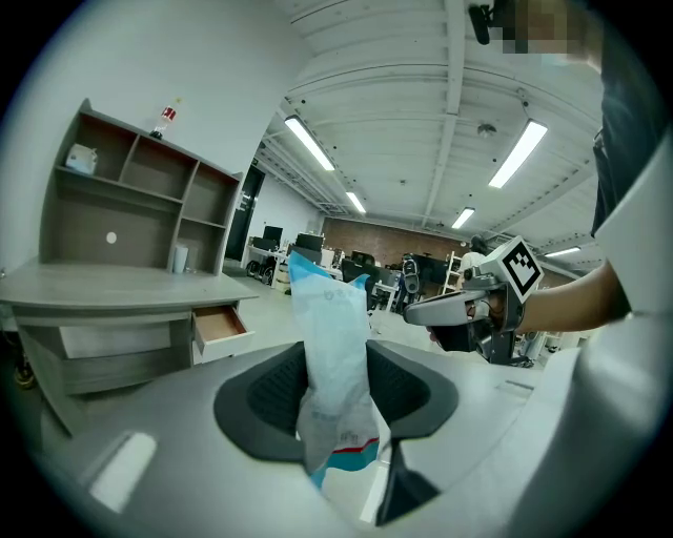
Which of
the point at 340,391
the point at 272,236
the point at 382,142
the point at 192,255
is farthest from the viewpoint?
the point at 272,236

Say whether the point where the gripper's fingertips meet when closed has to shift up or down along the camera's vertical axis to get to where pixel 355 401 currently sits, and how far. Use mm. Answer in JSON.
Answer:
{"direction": "down", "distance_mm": 34}

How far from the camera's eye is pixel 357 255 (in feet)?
6.645

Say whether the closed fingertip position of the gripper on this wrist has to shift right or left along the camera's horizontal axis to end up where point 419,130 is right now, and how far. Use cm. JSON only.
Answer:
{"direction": "right", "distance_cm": 110.3}

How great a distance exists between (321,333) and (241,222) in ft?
14.177

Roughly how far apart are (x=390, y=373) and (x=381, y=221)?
5367 millimetres

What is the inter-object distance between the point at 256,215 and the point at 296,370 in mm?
4452

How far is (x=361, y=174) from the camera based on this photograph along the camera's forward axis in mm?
3221

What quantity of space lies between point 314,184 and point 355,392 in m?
4.477

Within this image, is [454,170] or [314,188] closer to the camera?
[454,170]

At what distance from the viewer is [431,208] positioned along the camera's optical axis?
3.748 meters

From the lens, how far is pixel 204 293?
505 mm

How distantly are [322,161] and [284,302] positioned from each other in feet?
8.246

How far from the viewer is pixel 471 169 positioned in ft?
6.128

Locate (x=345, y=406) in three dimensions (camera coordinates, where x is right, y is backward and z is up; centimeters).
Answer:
(0.6, -8.0, -9.0)

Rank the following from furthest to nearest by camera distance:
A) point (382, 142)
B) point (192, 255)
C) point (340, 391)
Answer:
1. point (382, 142)
2. point (192, 255)
3. point (340, 391)

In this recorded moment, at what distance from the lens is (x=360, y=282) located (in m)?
0.109

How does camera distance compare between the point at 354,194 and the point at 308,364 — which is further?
the point at 354,194

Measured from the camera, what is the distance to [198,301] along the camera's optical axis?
17.21 inches

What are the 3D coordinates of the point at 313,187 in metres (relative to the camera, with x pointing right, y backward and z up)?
(-0.637, -4.189, 2.172)

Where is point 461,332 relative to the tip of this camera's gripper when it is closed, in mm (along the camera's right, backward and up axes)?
(173, -74, -46)

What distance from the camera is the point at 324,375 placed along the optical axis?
0.272ft

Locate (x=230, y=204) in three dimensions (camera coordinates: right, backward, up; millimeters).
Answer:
(-599, -770, 340)

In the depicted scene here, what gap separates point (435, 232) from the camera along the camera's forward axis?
14.852 feet

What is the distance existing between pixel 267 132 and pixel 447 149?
2.843m

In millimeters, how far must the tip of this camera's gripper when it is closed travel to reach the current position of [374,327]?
2747
